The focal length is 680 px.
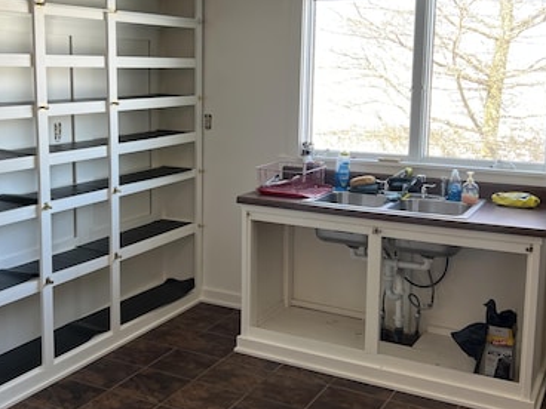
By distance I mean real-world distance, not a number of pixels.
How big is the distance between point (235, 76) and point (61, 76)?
44.3 inches

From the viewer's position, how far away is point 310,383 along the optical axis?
341 cm

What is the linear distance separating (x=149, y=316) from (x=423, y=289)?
1548 mm

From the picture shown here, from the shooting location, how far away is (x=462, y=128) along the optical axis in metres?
3.68

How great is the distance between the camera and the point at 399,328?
371cm

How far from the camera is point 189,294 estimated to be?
14.2ft

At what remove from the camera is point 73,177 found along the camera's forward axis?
3592 mm

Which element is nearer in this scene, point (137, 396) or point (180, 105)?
point (137, 396)

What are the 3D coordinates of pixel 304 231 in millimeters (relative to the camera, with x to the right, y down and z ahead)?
(184, 160, 4085)

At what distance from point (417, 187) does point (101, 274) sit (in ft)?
5.95

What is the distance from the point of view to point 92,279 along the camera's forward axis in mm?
3814

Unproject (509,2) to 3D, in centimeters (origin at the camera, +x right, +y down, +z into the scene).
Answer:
(119, -103, 351)

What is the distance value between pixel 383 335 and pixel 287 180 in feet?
3.26

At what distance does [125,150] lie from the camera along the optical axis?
11.8ft

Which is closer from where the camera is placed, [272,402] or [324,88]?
[272,402]

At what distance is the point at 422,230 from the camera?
3192mm

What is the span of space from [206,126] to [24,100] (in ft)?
4.38

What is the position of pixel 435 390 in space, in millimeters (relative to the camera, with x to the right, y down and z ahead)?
(749, 863, 3311)

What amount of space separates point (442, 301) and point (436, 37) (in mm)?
1411

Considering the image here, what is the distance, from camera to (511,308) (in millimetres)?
3632
